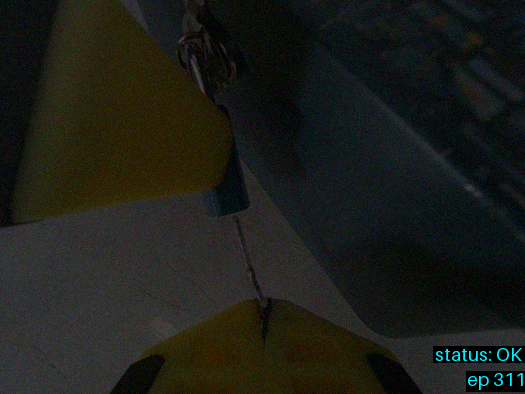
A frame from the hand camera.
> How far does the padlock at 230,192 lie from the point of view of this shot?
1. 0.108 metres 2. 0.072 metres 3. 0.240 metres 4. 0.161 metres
2
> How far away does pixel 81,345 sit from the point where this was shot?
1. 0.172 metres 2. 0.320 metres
1
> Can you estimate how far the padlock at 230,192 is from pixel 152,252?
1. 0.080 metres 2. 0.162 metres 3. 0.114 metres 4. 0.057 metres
3
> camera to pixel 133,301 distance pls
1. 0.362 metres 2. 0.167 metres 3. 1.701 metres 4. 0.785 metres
2
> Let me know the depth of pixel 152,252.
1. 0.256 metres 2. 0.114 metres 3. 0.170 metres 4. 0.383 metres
3
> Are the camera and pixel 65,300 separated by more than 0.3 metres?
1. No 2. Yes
1
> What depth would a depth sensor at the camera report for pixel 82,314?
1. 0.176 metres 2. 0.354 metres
1
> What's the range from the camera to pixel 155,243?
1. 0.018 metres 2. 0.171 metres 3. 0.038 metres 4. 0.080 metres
2
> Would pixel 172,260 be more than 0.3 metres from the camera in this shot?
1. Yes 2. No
2
